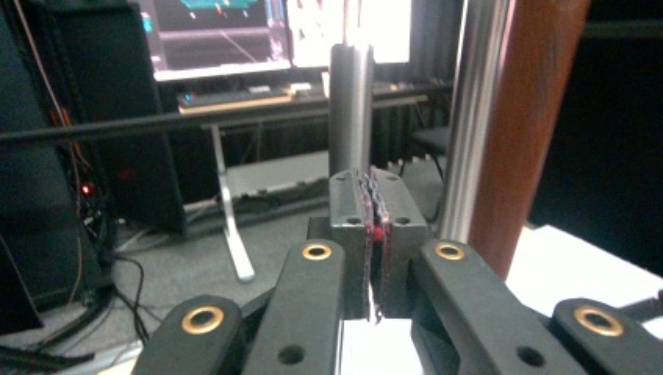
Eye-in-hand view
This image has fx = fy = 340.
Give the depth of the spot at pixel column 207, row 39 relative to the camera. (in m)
Maybe 1.375 meters.

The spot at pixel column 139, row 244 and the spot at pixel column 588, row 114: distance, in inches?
Around 86.5 inches, point to point.

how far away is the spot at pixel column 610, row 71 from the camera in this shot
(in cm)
Somewhere near 126.3 centimeters.

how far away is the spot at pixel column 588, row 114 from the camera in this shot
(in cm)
Roughly 136.7 centimeters.

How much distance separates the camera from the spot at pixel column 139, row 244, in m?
Approximately 1.805 meters.

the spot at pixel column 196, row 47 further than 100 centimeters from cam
Yep.

